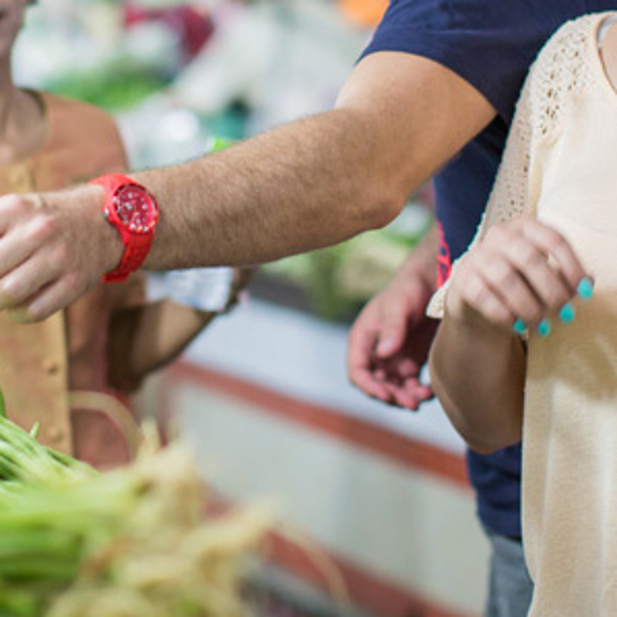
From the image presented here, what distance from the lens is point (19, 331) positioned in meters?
2.38

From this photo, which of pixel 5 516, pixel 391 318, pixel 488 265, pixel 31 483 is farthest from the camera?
pixel 391 318

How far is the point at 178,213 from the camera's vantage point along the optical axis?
1704 mm

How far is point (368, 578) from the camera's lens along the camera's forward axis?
454 centimetres

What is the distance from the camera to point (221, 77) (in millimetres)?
6354

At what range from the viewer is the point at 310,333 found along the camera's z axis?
4.80 m

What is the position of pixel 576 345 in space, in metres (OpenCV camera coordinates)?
(0.30, 0.04, 1.79)

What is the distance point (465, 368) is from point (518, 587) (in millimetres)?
520

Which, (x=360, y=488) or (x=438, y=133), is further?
(x=360, y=488)

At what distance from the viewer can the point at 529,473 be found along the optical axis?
6.19 ft

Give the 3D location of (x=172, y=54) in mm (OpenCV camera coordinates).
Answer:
(-726, -1355, 8236)

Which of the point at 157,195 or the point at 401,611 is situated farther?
the point at 401,611

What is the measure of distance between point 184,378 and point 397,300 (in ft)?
10.3

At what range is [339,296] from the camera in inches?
185

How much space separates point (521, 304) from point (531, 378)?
1.00ft

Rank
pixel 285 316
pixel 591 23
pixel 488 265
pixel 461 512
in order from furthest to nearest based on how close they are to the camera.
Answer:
1. pixel 285 316
2. pixel 461 512
3. pixel 591 23
4. pixel 488 265

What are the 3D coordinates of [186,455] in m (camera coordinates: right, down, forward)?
(-0.08, 0.10, 1.03)

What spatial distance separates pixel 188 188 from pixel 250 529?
2.56ft

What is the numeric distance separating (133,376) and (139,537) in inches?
62.6

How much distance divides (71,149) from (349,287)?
2223 millimetres

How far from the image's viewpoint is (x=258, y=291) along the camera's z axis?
5.20 metres

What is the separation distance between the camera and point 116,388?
102 inches
